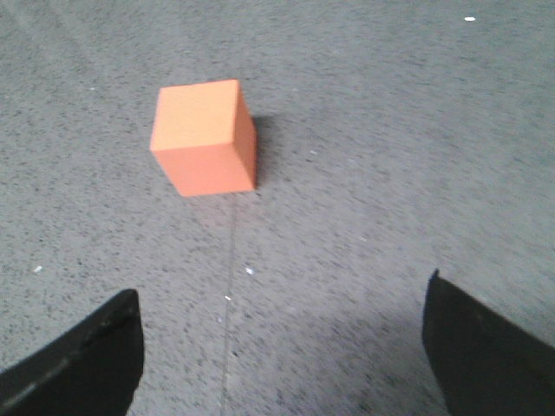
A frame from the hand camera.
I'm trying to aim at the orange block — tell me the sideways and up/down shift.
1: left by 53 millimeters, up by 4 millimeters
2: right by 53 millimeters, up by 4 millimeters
1
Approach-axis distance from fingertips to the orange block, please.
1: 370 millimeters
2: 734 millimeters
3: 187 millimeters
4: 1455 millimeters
3
